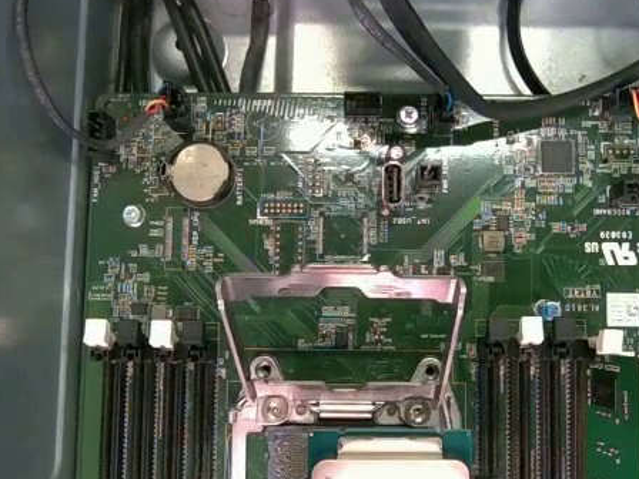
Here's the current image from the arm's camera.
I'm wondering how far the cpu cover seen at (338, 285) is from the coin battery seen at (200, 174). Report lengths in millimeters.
60 mm

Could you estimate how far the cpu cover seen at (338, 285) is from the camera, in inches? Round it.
8 in

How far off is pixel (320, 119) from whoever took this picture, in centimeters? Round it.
20 cm

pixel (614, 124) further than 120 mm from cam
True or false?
True

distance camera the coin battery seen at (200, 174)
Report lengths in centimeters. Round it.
19 cm

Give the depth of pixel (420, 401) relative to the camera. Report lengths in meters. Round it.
0.18 m

